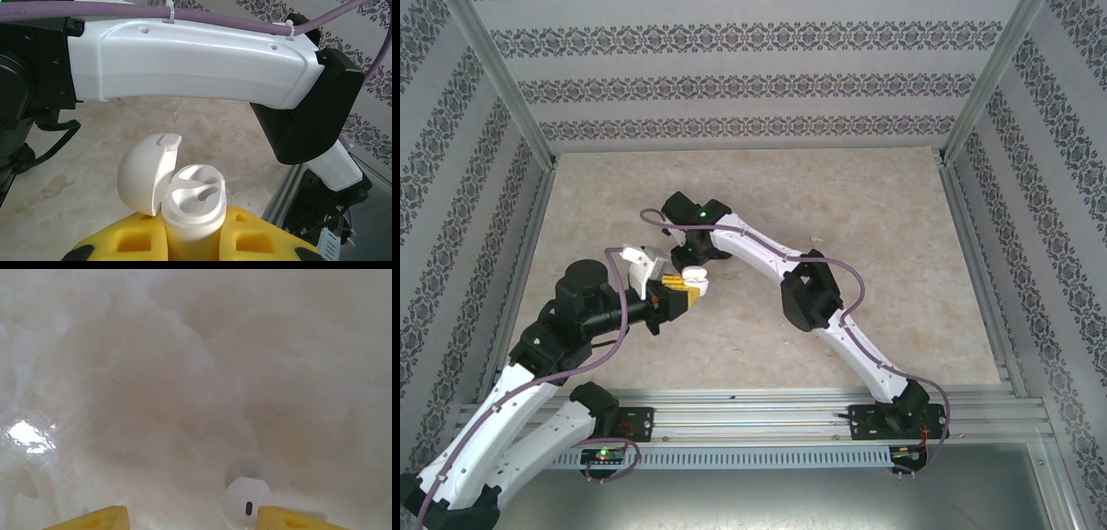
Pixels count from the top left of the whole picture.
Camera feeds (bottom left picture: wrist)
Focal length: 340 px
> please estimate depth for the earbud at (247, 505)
10.4cm
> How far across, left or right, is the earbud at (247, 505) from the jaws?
1.7cm right
